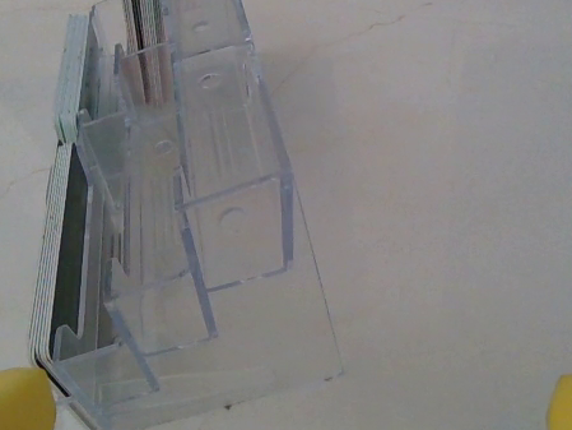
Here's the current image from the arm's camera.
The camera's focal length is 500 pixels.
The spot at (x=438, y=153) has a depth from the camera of 21.3cm.
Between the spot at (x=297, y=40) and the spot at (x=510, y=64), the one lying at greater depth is the spot at (x=297, y=40).
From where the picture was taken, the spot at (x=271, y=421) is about 15.8cm away.
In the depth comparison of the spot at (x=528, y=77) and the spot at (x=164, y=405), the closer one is the spot at (x=164, y=405).
